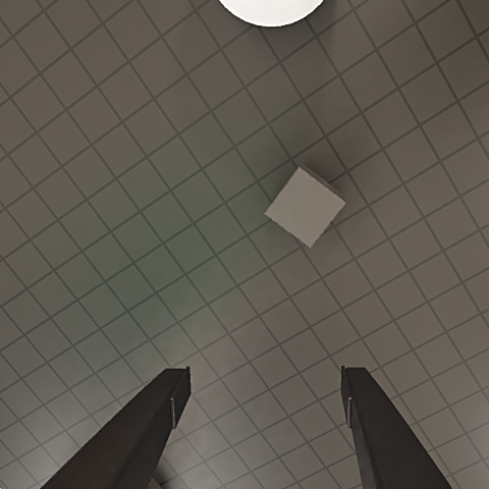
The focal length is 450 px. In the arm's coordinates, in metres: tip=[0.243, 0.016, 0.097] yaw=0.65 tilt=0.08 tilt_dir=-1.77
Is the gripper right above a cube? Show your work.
Cube: pixel (306, 206)
Spot straight below the gripper: (295, 254)
Offset right in the image ≈ 0.008 m
Offset up in the image ≈ 0.038 m
Image right, in the arm's axes = (cos(yaw), sin(yaw)) = (cos(0.65), sin(0.65)) = (0.796, 0.605)
Image up, in the arm's axes = (-sin(yaw), cos(yaw)) = (-0.605, 0.796)
Move = offset right · image right + offset up · image up = 0.008 · (0.796, 0.605) + 0.038 · (-0.605, 0.796) = (-0.017, 0.035) m
Goal = tip + move = (0.243, 0.016) + (-0.017, 0.035) = (0.226, 0.051) m
Length of the move = √((-0.017)² + 0.035²) = 0.039 m
Lined up (within 0.02 m)? 0.039 ≥ 0.02, so no
